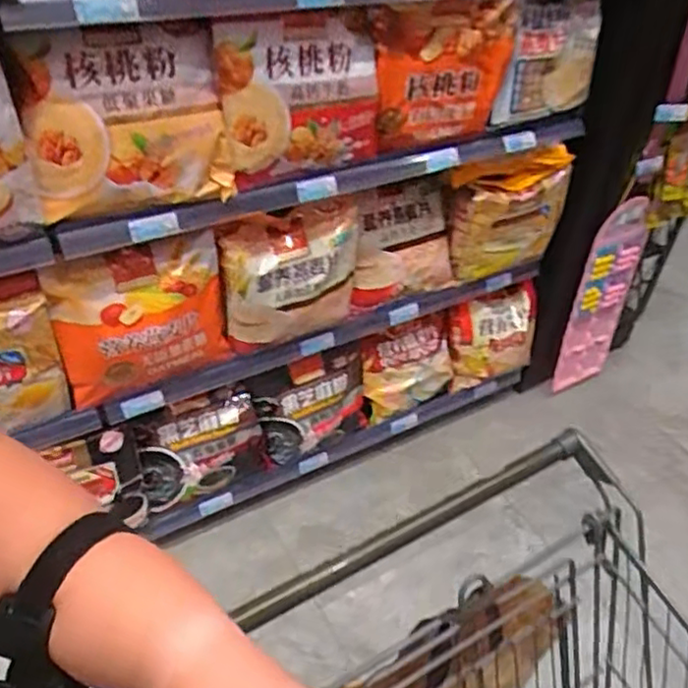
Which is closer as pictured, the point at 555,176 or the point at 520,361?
the point at 555,176

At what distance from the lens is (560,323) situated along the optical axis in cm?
189.4

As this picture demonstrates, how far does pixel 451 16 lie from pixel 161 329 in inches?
31.08

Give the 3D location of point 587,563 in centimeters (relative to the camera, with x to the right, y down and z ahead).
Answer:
(28.6, 25.8, 76.8)

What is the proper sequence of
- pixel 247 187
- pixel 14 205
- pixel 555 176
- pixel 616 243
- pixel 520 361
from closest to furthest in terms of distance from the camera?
1. pixel 14 205
2. pixel 247 187
3. pixel 555 176
4. pixel 616 243
5. pixel 520 361

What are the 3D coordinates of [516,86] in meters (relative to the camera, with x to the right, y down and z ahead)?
(0.350, -0.524, 1.327)

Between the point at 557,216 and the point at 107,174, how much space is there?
0.999 metres

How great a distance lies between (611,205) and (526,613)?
1.181 m

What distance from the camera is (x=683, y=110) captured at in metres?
1.406

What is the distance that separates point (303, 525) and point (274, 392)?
396 mm

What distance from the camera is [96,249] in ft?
3.682

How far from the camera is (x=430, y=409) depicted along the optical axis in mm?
1828

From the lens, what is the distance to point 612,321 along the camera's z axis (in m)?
1.903

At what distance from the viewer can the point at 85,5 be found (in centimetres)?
88.5

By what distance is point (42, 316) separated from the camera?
3.737 ft

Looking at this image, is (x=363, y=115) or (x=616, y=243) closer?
(x=363, y=115)

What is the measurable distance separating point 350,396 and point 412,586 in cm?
48.6

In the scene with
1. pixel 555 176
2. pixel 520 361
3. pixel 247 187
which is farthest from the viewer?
pixel 520 361

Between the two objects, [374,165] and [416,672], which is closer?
[416,672]

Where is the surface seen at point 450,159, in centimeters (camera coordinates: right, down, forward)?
(22.1, -38.2, 135.6)

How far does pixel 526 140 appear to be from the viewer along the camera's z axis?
1.380m

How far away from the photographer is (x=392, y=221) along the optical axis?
1.538 metres

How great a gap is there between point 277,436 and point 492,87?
92.2cm
